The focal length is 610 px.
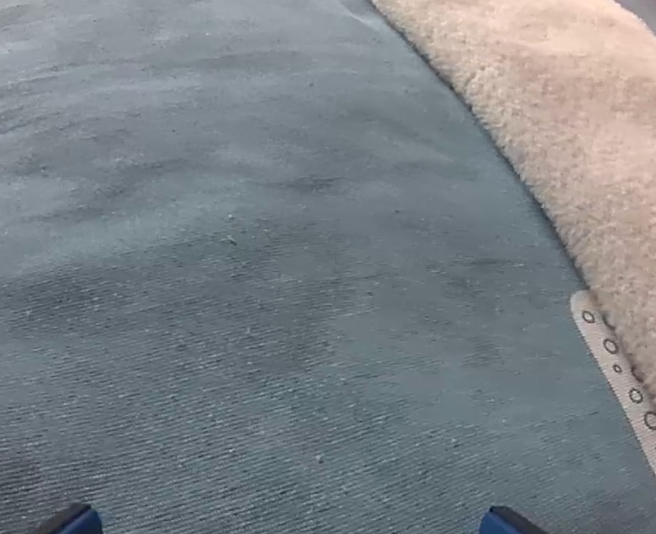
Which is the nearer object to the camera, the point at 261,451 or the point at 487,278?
the point at 261,451

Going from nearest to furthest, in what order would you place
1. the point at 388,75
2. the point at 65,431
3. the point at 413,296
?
the point at 65,431 < the point at 413,296 < the point at 388,75

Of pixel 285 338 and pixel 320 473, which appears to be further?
pixel 285 338

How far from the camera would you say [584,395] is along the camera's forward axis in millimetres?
232

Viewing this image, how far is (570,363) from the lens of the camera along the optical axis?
0.24 meters

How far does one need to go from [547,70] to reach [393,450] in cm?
24.1

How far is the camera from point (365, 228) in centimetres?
25.5

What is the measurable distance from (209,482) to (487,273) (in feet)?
0.49

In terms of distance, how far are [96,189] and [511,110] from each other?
20.4 centimetres

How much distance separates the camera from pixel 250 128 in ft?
0.91

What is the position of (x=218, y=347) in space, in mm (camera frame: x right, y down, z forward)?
(-37, 27, 203)

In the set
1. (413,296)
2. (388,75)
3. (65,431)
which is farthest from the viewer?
(388,75)

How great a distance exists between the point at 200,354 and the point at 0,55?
21.5cm

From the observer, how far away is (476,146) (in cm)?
31.5

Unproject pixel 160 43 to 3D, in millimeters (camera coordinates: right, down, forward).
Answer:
(-88, -125, 312)

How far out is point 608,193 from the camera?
26.5 cm

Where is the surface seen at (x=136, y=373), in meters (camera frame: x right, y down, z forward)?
(-0.062, 0.033, 0.189)

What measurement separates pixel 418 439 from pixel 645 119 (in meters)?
0.24

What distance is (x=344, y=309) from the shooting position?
0.23m

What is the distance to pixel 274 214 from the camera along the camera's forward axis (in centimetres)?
24.7

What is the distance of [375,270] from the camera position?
0.795ft

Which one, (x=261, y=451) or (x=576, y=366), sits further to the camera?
(x=576, y=366)

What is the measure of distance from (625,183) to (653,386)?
0.324ft
